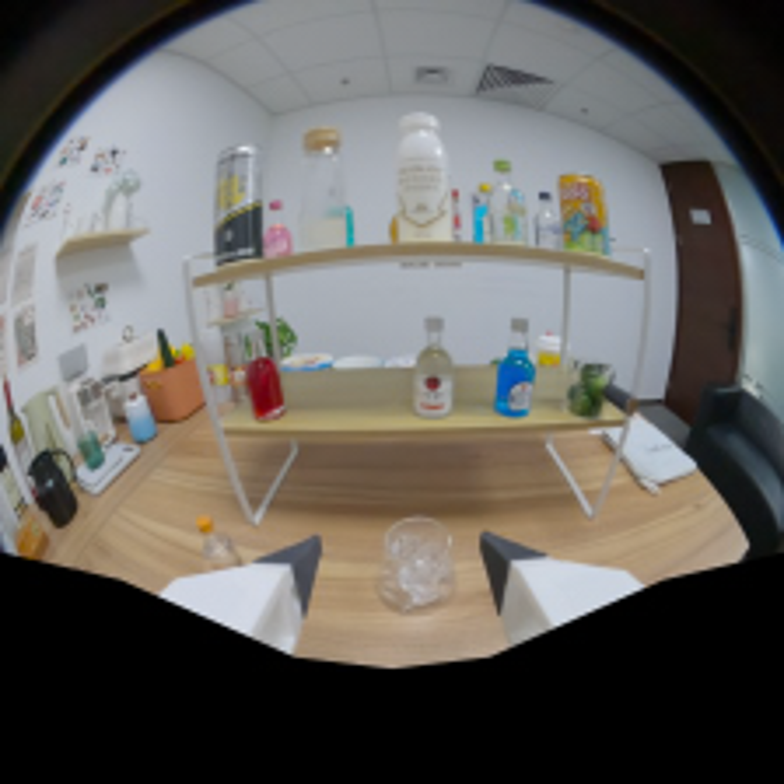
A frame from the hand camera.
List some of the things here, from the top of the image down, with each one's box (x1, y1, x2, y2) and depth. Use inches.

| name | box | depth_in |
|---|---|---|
| white bottle | [396, 112, 452, 242] | 8.8 |
| black beverage can | [214, 144, 262, 266] | 8.6 |
| yellow beverage can | [560, 175, 609, 256] | 8.2 |
| white bottle | [536, 192, 564, 248] | 12.2 |
| two-tier wooden shelf rack | [186, 242, 651, 525] | 14.0 |
| blue liquid bottle | [494, 318, 536, 416] | 11.4 |
| clear liquor bottle | [413, 318, 455, 416] | 11.4 |
| red liquid bottle | [245, 332, 284, 420] | 12.1 |
| orange box | [140, 360, 203, 424] | 25.7 |
| clear glass cup | [564, 360, 616, 420] | 10.8 |
| small bottle with orange cap | [196, 514, 242, 570] | 9.6 |
| clear glass cup | [378, 514, 455, 612] | 9.5 |

